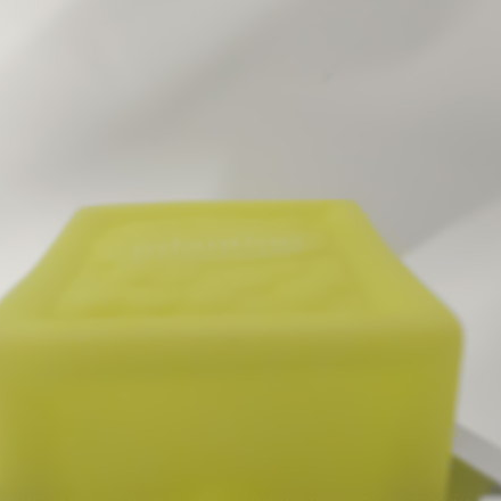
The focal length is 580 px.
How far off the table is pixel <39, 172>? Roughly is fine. 0 inches
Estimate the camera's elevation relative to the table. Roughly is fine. 6 inches
